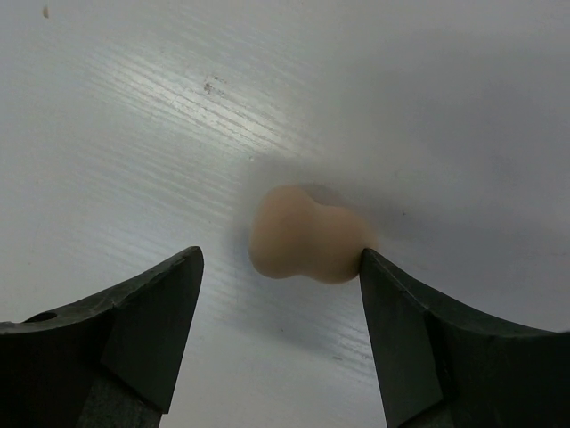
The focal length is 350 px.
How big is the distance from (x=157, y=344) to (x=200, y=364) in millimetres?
103

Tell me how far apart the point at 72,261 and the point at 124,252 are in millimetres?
31

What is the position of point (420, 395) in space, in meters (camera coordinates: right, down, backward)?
(0.028, 0.041, -0.077)

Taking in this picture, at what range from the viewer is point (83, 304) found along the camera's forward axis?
0.086m

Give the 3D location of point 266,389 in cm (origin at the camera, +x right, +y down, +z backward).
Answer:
(-1.4, 9.8, -19.1)

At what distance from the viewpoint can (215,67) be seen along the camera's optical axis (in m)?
0.153

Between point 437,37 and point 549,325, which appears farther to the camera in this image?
point 549,325

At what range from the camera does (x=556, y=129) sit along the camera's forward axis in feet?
0.472

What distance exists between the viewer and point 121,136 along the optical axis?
166mm

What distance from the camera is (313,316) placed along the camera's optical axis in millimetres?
177

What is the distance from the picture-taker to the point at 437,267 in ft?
0.537

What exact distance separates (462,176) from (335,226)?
6.2 cm

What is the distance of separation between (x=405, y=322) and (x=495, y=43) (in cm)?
12.1

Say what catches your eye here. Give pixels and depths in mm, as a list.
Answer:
- peach sponge (307,234): 139 mm

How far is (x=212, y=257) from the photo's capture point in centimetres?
17.6

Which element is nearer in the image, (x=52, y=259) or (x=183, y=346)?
(x=183, y=346)

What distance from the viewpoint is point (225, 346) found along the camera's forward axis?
188 mm

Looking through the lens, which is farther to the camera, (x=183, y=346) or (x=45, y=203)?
(x=45, y=203)
